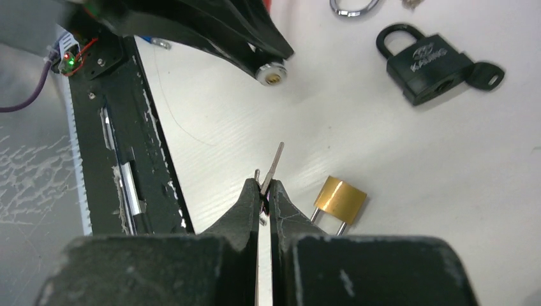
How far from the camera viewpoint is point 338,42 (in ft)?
1.00

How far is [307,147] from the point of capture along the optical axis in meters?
0.28

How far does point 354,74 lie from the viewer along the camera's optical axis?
28.7 centimetres

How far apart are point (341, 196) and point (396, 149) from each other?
6.8cm

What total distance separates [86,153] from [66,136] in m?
0.05

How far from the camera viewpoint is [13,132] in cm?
42.3

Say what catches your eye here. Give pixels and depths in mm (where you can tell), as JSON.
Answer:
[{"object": "black padlock", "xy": [430, 60], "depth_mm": 241}, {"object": "small brass padlock", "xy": [341, 199], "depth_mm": 242}, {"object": "thin silver key", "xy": [274, 160]}]

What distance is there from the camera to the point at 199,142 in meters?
0.32

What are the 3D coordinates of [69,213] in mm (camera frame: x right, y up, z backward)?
(-247, -74, -338)

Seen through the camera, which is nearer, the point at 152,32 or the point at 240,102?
the point at 152,32

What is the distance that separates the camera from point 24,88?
45.4cm

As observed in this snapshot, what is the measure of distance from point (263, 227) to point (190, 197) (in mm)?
228

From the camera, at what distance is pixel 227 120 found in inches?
12.48

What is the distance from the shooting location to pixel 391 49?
0.926 feet

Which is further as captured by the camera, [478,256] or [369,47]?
[369,47]

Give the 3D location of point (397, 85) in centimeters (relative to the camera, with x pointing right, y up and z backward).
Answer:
(12.6, 6.8, -27.0)

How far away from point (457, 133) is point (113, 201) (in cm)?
36.6

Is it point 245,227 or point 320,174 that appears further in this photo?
point 320,174
